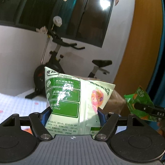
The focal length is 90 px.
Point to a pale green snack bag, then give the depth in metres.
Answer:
(75, 101), 0.123 metres

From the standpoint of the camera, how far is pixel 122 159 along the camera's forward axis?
0.036 metres

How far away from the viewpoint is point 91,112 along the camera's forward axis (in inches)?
4.75

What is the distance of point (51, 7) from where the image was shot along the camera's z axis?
1.124 meters

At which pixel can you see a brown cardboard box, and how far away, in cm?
[114,101], 30.4 cm

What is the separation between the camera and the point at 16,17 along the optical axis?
0.731 m

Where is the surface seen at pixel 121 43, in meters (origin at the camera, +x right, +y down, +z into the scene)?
(0.556, -0.550, 1.171)

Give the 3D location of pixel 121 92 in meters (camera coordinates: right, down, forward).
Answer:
(0.325, 0.076, 0.730)

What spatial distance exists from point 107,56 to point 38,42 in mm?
1033

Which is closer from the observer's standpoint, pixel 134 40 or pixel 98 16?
pixel 134 40

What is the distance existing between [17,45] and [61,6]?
1078mm

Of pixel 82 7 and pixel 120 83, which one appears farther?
pixel 82 7

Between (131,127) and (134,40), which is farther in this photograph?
(134,40)

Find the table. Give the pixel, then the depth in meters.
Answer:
(5, 105), 0.359 meters

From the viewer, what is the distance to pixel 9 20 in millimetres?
676

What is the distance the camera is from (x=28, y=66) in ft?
3.984

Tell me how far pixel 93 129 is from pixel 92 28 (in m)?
1.512

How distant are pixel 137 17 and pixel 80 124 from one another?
95.8cm

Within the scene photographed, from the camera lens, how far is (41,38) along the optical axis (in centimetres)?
122.5

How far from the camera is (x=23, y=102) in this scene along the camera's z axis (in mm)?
450
